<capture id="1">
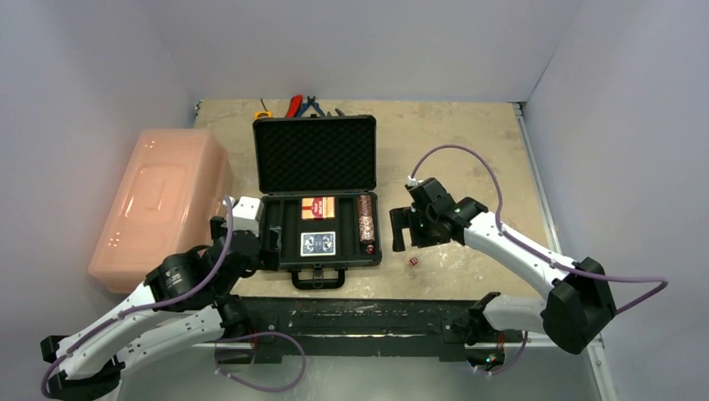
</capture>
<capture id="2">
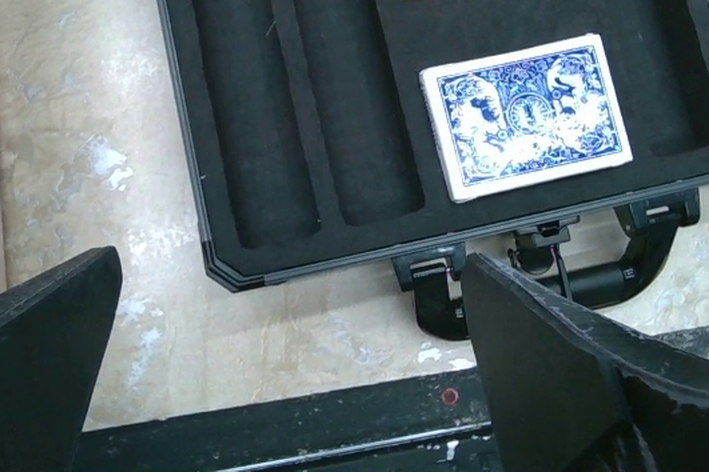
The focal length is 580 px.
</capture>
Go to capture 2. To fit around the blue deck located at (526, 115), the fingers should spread 6.5 cm.
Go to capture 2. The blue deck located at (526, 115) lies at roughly 27.9 cm from the camera.
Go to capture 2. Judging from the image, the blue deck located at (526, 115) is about 9.2 cm long.
